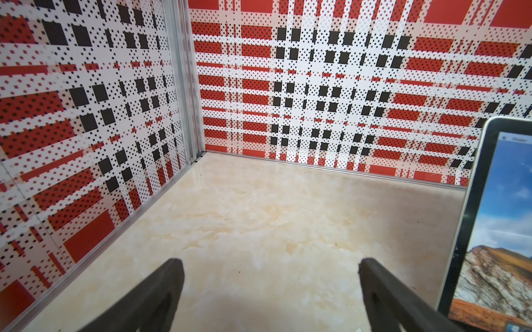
[request] hmm, the laptop... left of my hand or right? Reply in plain English.
[reply] Right for the laptop.
[request] In the approach direction, what's the distance between the fingertips and the laptop? Reply in plain English.
[reply] Around 46 mm to go.
